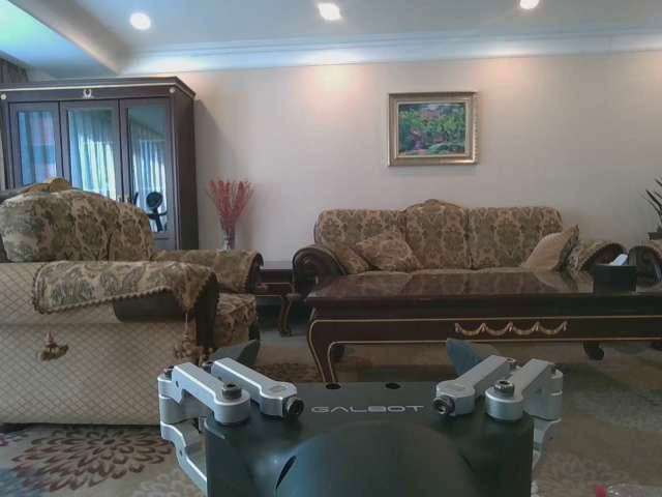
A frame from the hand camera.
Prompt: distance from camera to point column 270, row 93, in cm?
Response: 372.3 centimeters

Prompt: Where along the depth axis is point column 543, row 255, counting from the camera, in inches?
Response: 119.7 inches

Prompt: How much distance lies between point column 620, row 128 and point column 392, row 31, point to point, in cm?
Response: 218.9 centimeters

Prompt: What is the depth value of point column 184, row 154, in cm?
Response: 353.6 centimeters

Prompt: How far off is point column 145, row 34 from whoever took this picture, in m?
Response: 3.493 meters

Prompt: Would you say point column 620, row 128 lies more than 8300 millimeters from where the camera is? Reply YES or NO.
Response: NO

